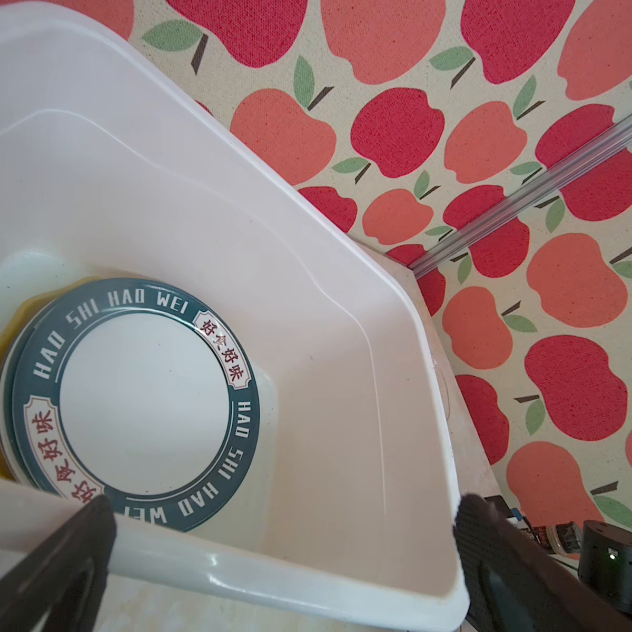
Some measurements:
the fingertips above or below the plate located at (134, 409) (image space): below
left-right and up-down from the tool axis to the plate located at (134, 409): 0.112 metres to the left / 0.090 metres down
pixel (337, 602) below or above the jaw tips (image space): below
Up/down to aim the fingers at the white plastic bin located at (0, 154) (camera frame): up
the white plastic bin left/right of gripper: left
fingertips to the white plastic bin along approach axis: 0.144 metres
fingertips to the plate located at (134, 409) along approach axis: 0.138 metres
